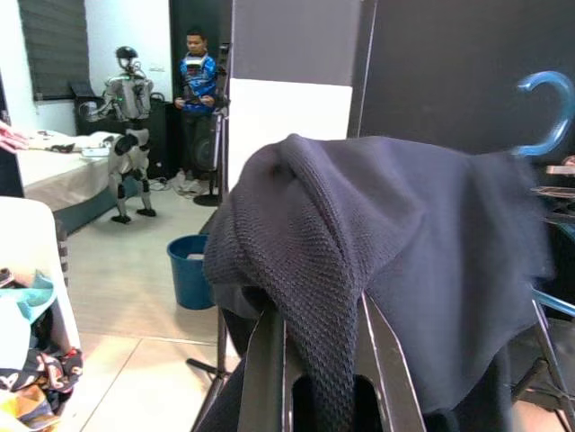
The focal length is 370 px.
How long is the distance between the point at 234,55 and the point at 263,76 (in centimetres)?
9.5

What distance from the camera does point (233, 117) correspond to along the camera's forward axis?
103.7 centimetres

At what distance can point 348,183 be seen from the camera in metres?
0.110

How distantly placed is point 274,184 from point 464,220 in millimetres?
91

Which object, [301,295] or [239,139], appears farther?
[239,139]

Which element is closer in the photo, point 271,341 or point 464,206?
point 271,341

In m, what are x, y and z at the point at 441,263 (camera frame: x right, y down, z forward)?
(0.057, 0.018, 0.137)

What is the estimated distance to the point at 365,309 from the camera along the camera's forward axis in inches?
2.92

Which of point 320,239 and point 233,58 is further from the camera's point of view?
point 233,58

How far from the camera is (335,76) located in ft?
3.348

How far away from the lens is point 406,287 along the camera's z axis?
0.399 feet

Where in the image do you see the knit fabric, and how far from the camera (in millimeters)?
(360, 226), 93 millimeters

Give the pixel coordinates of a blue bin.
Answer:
(190, 270)

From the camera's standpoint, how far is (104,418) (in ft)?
3.485

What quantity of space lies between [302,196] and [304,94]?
3.254 feet

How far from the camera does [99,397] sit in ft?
3.698

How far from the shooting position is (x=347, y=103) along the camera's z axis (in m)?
1.038

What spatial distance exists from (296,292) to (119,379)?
135.3 cm

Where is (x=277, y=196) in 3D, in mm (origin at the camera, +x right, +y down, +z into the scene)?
(-3, -5, 95)
